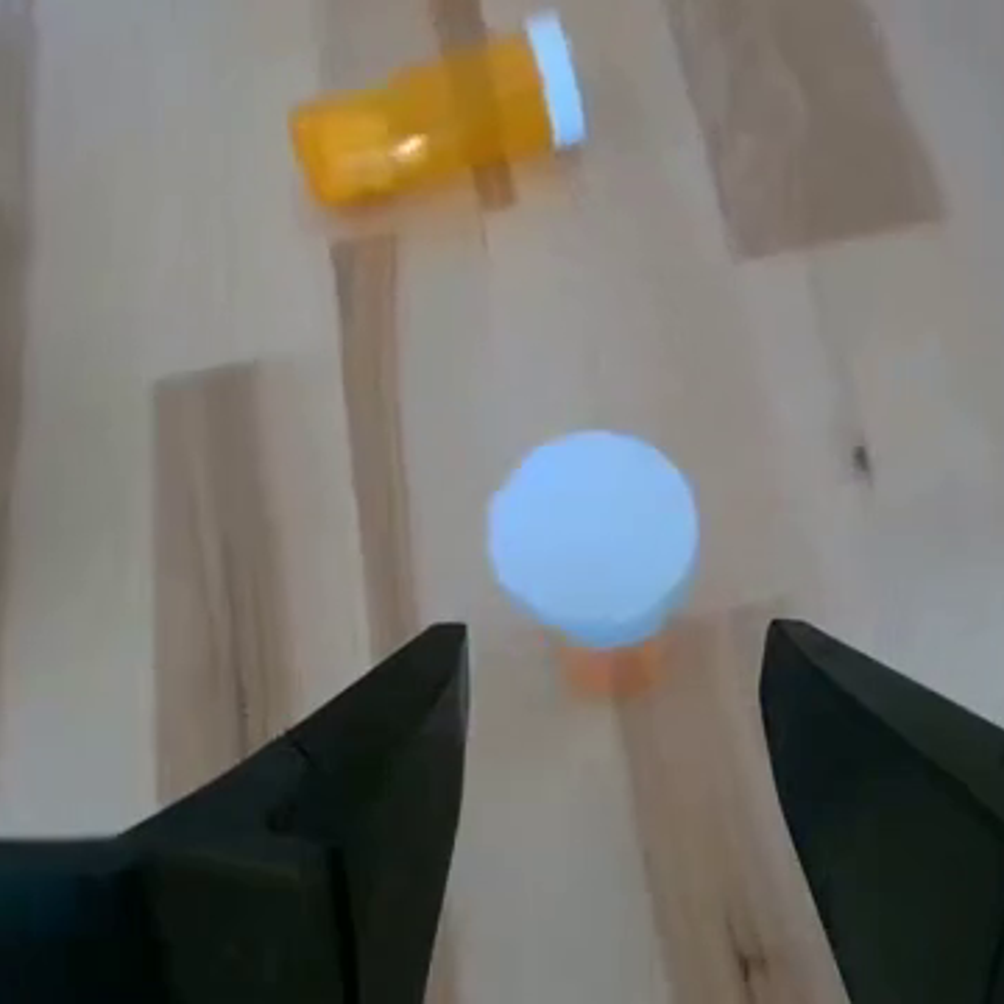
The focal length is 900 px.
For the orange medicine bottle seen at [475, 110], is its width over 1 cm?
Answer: Yes
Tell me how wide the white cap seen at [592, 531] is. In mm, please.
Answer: 26 mm
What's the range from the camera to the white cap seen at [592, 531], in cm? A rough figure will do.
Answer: 11 cm
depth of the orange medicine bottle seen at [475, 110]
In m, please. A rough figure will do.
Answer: 0.20 m
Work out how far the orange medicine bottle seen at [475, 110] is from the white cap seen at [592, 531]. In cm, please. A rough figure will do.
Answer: 13 cm
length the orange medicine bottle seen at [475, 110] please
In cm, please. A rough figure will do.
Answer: 6 cm
